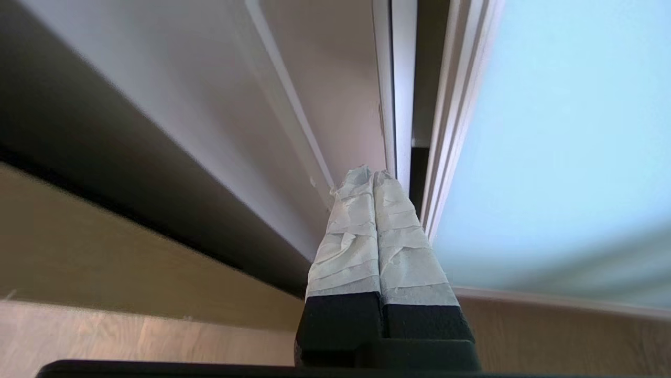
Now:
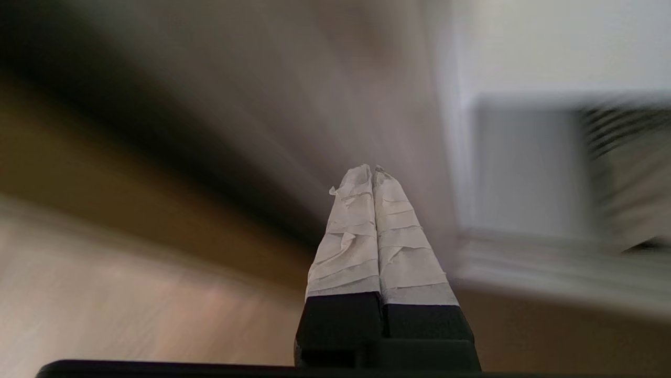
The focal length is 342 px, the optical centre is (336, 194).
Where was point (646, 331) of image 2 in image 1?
[553, 317]
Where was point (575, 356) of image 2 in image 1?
[504, 343]
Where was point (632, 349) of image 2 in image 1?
[545, 332]
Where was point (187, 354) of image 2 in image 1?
out of view
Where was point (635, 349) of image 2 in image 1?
[547, 333]
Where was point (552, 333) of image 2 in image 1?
[486, 326]
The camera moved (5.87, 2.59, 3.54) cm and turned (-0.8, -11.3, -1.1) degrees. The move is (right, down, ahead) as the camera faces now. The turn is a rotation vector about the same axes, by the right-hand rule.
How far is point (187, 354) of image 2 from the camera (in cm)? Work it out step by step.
Match in image 1: out of view, so can't triangulate
Estimated depth: about 91.0 cm
